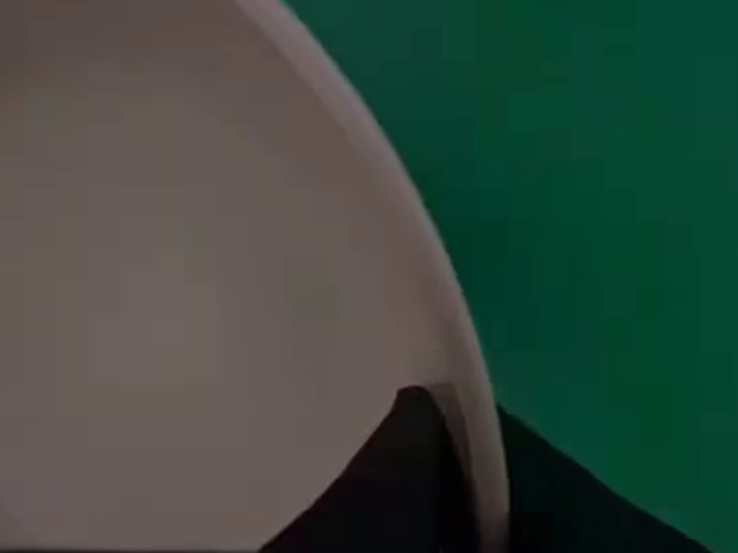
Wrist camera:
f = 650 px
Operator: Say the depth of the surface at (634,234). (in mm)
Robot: Somewhere near 142 millimeters.
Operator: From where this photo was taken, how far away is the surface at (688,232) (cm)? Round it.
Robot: The surface at (688,232) sits about 14 centimeters away.
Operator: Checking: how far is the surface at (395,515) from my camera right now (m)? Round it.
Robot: Looks like 0.06 meters.
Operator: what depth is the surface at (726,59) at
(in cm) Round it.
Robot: The depth is 13 centimeters.
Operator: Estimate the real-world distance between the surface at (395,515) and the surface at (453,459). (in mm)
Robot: That's roughly 26 millimeters.
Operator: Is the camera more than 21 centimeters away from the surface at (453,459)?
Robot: no
